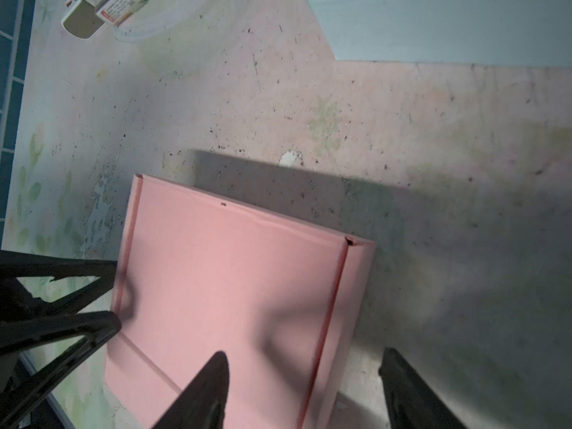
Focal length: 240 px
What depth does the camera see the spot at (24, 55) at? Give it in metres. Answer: Roughly 0.511 metres from the viewpoint.
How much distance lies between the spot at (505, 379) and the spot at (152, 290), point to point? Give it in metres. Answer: Close to 0.184 metres.
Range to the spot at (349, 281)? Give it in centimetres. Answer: Approximately 8.9 centimetres.
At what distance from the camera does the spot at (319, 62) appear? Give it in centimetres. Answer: It's roughly 15.2 centimetres from the lens.
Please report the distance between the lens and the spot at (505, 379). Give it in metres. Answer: Looks like 0.092 metres.
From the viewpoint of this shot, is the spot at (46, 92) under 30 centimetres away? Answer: nope
